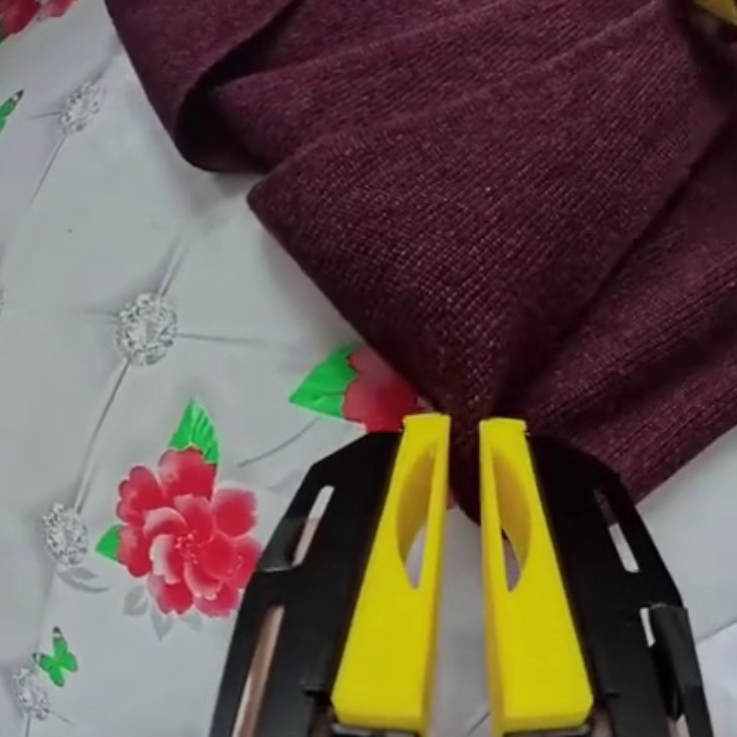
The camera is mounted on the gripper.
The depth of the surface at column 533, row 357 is 161 millimeters.
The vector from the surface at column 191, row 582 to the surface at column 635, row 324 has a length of 209 millimeters.
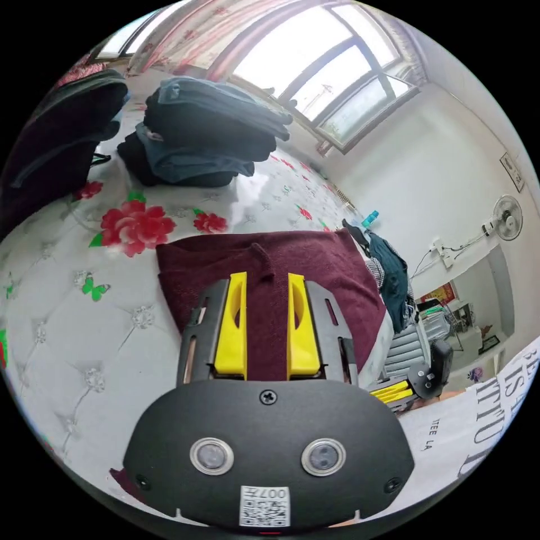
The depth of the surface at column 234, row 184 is 429 millimeters.
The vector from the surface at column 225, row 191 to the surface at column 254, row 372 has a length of 417 millimeters.
